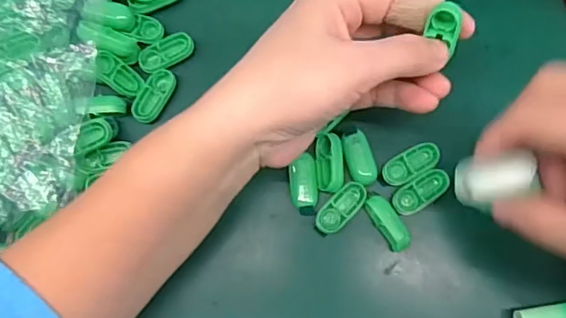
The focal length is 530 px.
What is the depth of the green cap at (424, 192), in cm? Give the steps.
Edge pixels: (394, 208), (448, 174)
Physical size ≈ 3.6 cm
Size in pixels = √((448 - 394)² + (208 - 174)²) = 64 px
Depth = focal length × physical size / size in pixels = 530 × 3.6 / 64 = 29.8 cm
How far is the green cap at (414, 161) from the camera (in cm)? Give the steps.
Edge pixels: (382, 179), (439, 148)
Physical size ≈ 3.7 cm
Size in pixels = √((439 - 382)² + (179 - 148)²) = 65 px
Depth = focal length × physical size / size in pixels = 530 × 3.7 / 65 = 30.2 cm
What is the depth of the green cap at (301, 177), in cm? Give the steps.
Edge pixels: (303, 153), (308, 207)
Physical size ≈ 3.1 cm
Size in pixels = √((308 - 303)² + (207 - 153)²) = 54 px
Depth = focal length × physical size / size in pixels = 530 × 3.1 / 54 = 30.4 cm
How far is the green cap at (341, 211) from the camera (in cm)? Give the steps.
Edge pixels: (318, 230), (363, 185)
Physical size ≈ 3.6 cm
Size in pixels = √((363 - 318)² + (230 - 185)²) = 64 px
Depth = focal length × physical size / size in pixels = 530 × 3.6 / 64 = 29.8 cm
